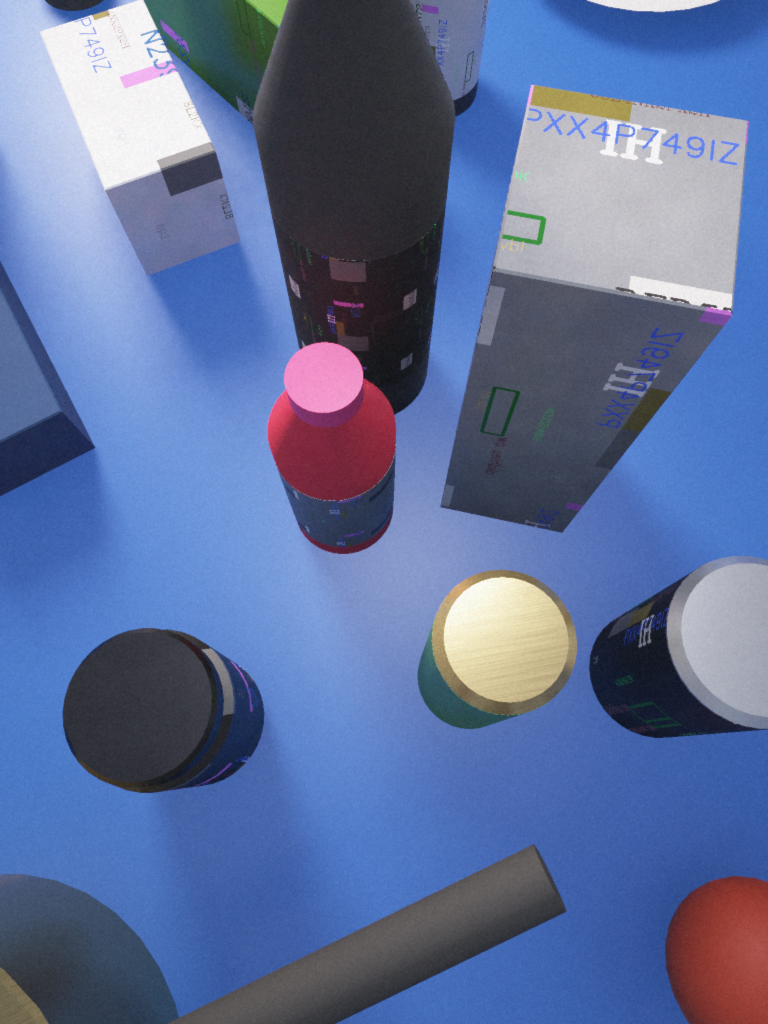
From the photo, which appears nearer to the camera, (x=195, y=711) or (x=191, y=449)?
(x=195, y=711)

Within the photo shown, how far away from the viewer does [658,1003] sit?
347mm

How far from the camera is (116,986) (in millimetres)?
303

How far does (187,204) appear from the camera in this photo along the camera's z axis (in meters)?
0.436

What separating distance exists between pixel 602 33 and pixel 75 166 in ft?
1.274

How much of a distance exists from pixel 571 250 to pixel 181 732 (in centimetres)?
21.8

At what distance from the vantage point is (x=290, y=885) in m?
0.363

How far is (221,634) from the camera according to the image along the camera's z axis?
1.319 feet

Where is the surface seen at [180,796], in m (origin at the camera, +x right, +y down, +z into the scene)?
(-0.103, 0.144, 0.376)

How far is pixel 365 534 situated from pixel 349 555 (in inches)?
1.17

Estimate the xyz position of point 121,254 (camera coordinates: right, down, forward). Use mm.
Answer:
(-170, -167, 480)

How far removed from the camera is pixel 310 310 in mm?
347

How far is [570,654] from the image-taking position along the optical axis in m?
0.267

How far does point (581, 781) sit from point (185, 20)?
52.5cm

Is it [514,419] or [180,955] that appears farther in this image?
[180,955]

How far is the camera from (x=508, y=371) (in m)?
0.270

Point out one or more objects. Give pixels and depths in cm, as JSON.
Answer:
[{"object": "bottle", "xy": [334, 449], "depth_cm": 30.1}, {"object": "box", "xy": [143, 136], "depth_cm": 41.4}]

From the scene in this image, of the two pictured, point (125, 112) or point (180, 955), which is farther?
point (125, 112)
